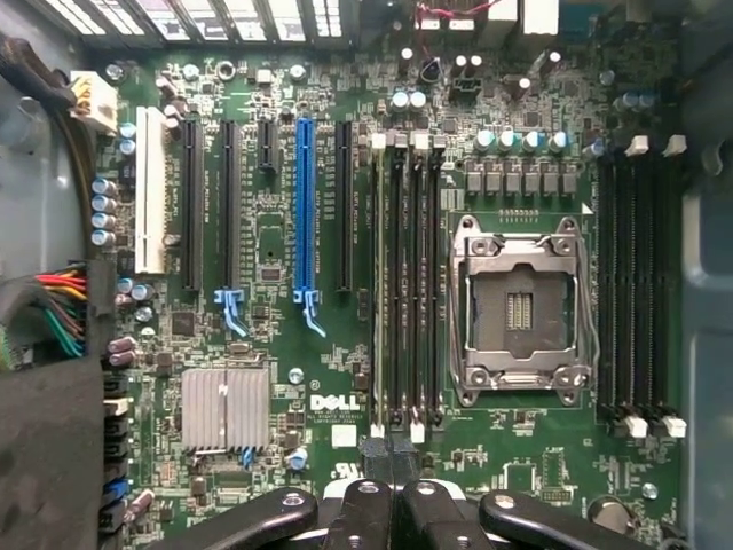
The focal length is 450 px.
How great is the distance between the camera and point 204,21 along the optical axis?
224 mm

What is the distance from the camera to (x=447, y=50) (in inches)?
9.69

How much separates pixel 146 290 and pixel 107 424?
7.3cm

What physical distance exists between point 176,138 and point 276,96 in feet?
0.19

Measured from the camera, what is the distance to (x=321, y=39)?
23.8 centimetres

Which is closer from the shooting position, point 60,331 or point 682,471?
point 60,331

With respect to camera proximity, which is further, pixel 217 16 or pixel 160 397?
pixel 160 397

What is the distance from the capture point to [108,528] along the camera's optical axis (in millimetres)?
231

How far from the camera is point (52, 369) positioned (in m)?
0.19

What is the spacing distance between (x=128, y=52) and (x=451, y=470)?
0.951ft

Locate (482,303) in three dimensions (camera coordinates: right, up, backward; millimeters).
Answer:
(63, -12, -244)

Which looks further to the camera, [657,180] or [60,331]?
[657,180]

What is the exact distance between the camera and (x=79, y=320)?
221 millimetres

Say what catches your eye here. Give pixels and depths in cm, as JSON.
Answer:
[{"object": "motherboard", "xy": [288, 379], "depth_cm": 24.5}, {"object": "CPU socket", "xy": [521, 303], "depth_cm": 24.5}]

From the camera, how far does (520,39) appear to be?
0.742ft

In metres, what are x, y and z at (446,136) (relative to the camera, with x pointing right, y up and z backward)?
(0.044, 0.079, -0.247)

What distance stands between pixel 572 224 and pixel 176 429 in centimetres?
24.4

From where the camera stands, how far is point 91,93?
0.22 m
